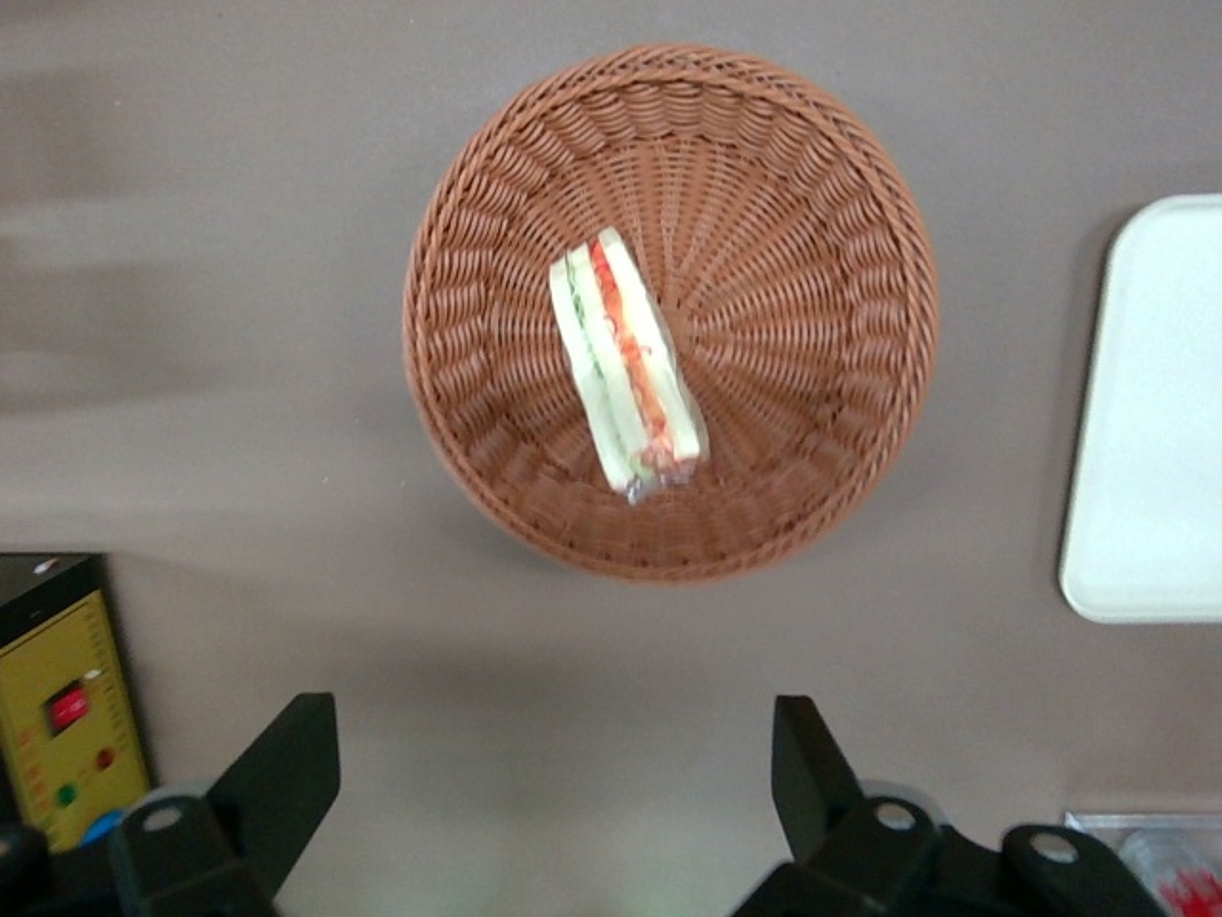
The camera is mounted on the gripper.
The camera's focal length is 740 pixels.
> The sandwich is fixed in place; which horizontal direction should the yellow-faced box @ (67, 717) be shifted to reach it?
right
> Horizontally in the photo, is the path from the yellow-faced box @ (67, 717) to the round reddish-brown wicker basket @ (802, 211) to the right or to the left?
right
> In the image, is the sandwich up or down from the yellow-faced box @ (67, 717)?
up
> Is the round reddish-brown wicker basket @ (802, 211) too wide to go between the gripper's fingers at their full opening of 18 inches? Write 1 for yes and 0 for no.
0
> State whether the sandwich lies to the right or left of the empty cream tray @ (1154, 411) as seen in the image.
left
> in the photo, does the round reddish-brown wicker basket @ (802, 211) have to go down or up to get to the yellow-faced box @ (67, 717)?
down
